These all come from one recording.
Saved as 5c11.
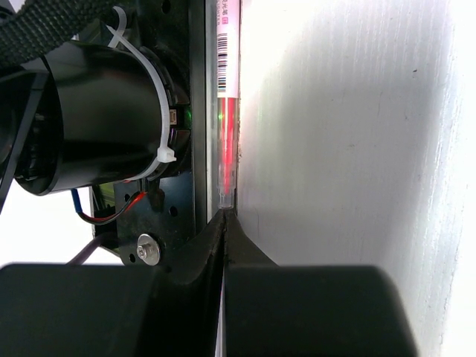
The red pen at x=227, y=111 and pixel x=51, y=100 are 6.8 centimetres apart.
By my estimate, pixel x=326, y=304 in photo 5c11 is 3.1 centimetres from the camera.
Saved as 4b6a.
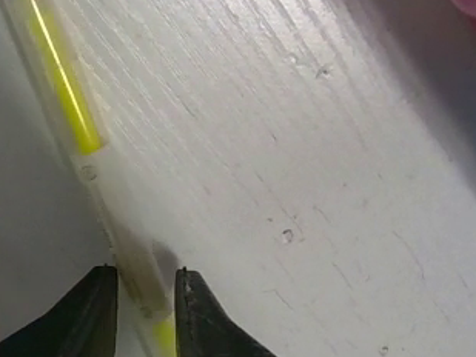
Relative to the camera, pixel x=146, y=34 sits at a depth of 13.1 centimetres.
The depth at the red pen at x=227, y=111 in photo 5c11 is 13.3 centimetres.
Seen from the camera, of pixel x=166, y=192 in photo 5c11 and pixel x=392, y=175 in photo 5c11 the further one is pixel x=166, y=192 in photo 5c11.
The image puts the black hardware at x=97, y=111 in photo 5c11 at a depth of 10.5 centimetres.
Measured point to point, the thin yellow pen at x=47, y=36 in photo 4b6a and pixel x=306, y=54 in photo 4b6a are 5.8 centimetres apart.
